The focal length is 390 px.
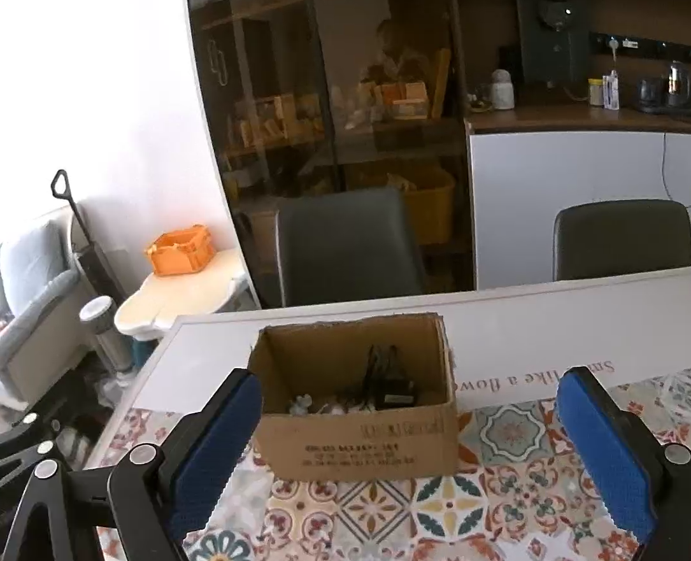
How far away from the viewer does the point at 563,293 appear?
2.231ft

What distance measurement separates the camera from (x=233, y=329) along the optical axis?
80.7 centimetres

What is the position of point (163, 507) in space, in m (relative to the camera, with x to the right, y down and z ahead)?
(-0.043, 0.050, 0.070)

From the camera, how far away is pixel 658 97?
37.88 inches

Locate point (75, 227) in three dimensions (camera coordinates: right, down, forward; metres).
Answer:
(-1.513, -0.268, 1.783)

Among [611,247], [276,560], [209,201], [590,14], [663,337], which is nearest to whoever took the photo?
[276,560]

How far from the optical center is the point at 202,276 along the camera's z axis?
5.417 ft

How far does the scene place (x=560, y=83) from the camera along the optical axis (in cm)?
115.1

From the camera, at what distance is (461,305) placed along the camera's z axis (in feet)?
2.38

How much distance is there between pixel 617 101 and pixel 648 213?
2.210ft

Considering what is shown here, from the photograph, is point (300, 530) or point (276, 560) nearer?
point (276, 560)

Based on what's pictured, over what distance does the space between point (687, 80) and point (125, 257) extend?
9.079ft

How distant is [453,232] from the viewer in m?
1.37

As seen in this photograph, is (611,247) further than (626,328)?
Yes

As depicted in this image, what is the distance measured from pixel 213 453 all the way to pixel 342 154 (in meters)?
1.25

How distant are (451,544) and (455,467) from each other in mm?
98

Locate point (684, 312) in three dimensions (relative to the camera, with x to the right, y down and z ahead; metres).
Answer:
(0.628, 0.070, 0.531)

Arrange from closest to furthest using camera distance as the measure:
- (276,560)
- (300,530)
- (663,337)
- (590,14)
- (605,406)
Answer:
(605,406)
(276,560)
(300,530)
(663,337)
(590,14)

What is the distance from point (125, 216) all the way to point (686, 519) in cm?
224.0

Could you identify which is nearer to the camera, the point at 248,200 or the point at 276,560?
the point at 276,560

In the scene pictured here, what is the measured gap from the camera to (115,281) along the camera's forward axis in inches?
74.66

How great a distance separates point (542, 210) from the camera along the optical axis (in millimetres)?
1075

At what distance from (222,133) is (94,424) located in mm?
1008
